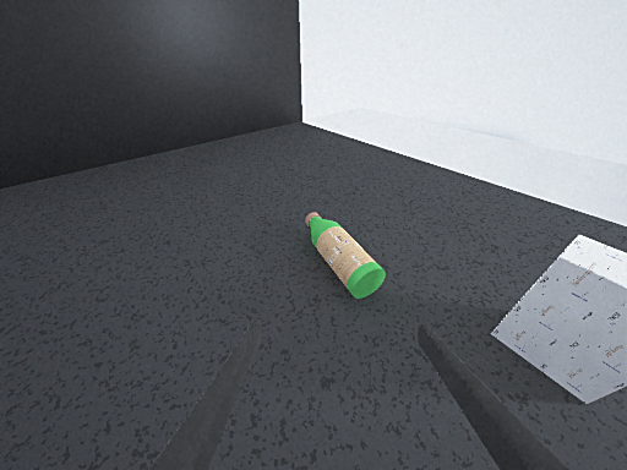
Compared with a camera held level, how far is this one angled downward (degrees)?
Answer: 39°
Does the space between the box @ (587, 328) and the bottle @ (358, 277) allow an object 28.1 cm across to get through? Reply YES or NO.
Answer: NO
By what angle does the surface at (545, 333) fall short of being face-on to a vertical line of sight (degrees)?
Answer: 90°
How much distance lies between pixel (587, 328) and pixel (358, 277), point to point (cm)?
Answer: 22.6 cm
